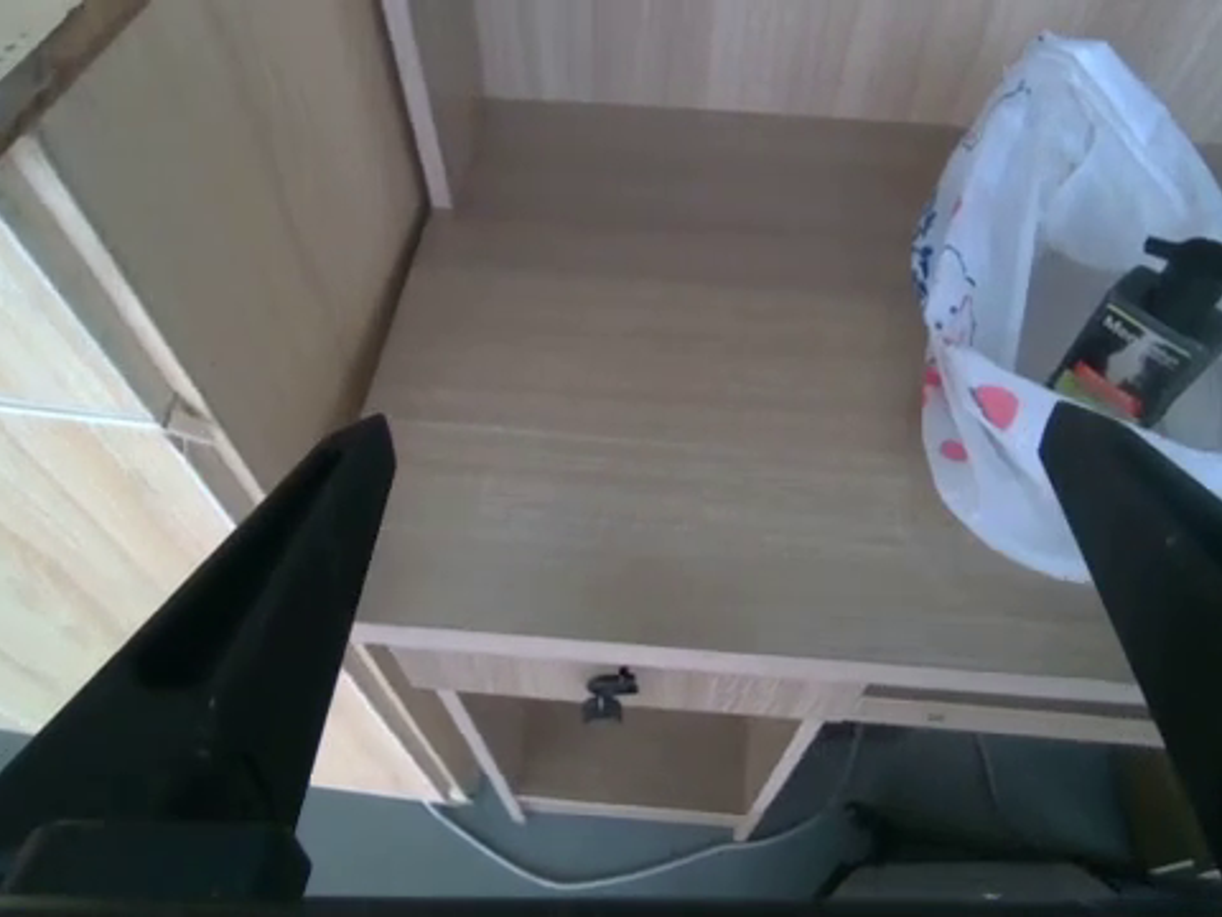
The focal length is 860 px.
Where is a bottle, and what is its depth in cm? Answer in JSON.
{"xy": [1154, 334], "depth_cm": 42.9}
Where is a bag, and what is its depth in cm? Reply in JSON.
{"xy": [1075, 177], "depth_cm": 55.1}
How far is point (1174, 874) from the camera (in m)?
0.950
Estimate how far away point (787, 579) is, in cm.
44.5
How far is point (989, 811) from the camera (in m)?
1.026
